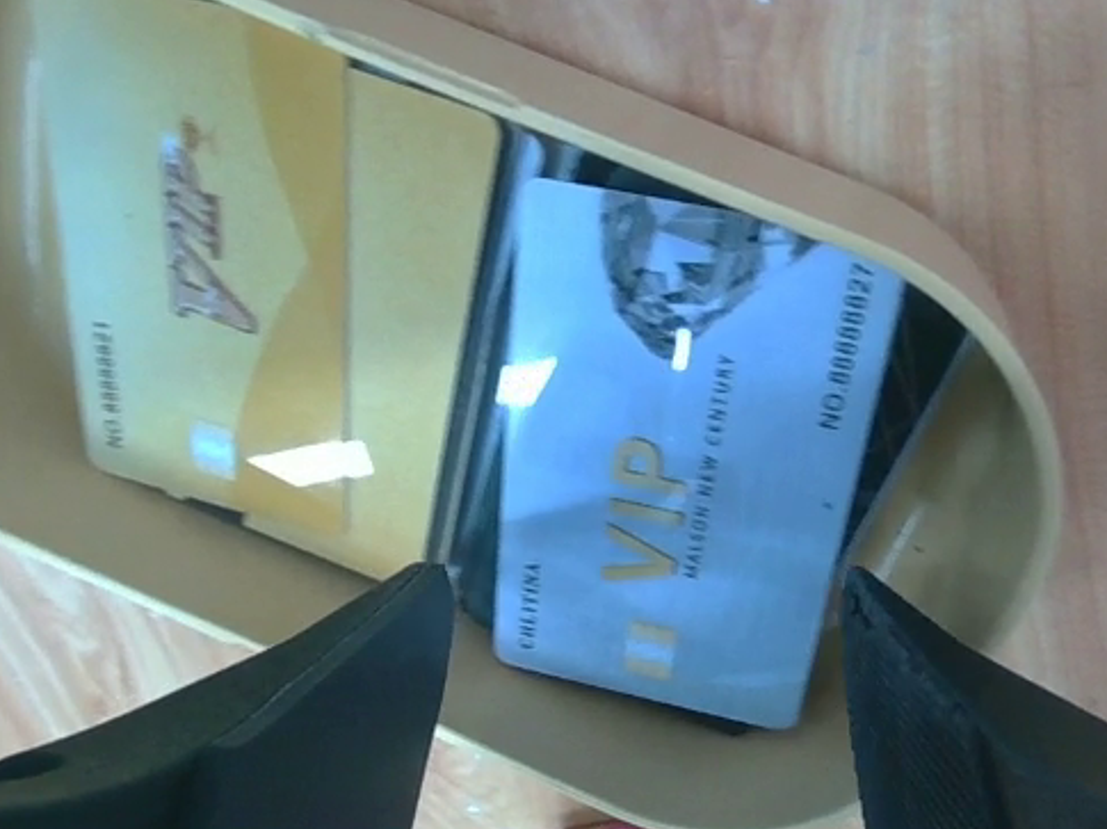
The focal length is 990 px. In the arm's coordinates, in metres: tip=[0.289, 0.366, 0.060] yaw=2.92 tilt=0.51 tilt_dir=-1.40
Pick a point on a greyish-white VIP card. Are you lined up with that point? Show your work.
Greyish-white VIP card: at (699, 325)
Going straight down, the gripper lands at: (648, 558)
Error right in the picture ≈ 0.008 m
Error up in the picture ≈ 0.039 m
Picture right, in the arm's axes = (cos(yaw), sin(yaw)) = (cos(2.92), sin(2.92)) = (-0.976, 0.220)
Picture up, in the arm's axes = (-sin(yaw), cos(yaw)) = (-0.220, -0.976)
Move = error right × picture right + error up × picture up = 0.008 × (-0.976, 0.220) + 0.039 × (-0.220, -0.976) = (-0.016, -0.036) m
Goal = tip + move = (0.289, 0.366) + (-0.016, -0.036) = (0.273, 0.330) m
Distance to move = √((-0.016)² + (-0.036)²) = 0.039 m
Lined up (within 0.02 m)? 0.039 ≥ 0.02, so no
